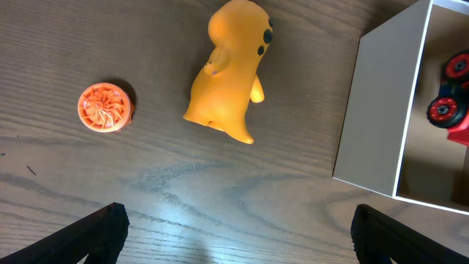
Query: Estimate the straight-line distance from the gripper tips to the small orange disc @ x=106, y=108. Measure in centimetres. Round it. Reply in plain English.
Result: Measured from the fingertips, the small orange disc @ x=106, y=108 is 21 centimetres away.
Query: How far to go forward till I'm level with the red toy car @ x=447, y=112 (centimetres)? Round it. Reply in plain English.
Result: The axial distance from the jaws to the red toy car @ x=447, y=112 is 15 centimetres.
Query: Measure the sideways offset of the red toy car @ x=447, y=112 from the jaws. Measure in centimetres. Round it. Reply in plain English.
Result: The TCP must translate sideways to align with the red toy car @ x=447, y=112, by 21 centimetres to the right.
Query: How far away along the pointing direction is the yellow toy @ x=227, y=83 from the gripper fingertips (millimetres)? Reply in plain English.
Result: The approach depth from the fingertips to the yellow toy @ x=227, y=83 is about 146 millimetres.
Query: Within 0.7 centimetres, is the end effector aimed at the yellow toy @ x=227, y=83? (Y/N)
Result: N
